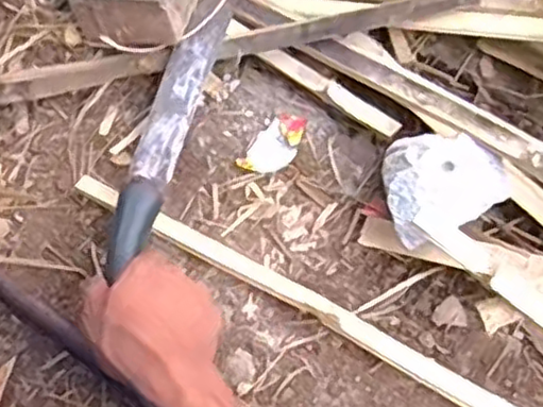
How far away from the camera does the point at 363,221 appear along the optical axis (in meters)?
0.659

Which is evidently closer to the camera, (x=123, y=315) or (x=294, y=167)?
(x=123, y=315)

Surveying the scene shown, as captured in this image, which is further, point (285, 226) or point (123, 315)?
point (285, 226)

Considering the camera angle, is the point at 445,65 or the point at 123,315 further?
the point at 445,65

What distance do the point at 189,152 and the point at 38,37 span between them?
191 millimetres

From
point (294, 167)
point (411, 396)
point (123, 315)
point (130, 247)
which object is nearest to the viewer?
point (123, 315)

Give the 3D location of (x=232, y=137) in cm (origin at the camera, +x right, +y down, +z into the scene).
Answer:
(-3.7, -6.2, 68.3)

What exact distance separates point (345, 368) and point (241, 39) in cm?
31.4

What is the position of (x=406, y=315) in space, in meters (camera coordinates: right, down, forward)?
(0.115, 0.095, 0.627)

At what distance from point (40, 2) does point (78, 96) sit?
4.82 inches

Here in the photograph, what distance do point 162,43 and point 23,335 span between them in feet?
0.935

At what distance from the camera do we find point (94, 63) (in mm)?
690

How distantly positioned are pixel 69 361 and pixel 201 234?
0.152 metres

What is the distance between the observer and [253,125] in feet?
2.261

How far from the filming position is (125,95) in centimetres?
68.7

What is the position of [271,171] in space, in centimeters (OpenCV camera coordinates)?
(0.0, -2.9, 66.6)

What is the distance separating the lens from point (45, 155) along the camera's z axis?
66.4 centimetres

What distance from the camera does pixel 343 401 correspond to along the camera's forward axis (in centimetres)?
59.7

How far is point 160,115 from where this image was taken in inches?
24.79

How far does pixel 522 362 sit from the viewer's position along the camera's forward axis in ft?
1.995

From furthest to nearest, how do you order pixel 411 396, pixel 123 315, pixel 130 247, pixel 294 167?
1. pixel 294 167
2. pixel 411 396
3. pixel 130 247
4. pixel 123 315

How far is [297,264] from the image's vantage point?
0.642 meters

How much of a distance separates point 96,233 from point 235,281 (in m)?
0.130
